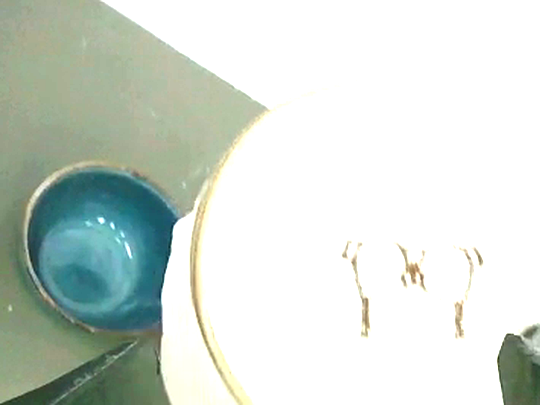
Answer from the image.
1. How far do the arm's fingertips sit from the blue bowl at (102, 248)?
0.418 meters
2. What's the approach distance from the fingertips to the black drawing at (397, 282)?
0.063 meters
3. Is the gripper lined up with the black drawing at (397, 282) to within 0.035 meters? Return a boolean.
false
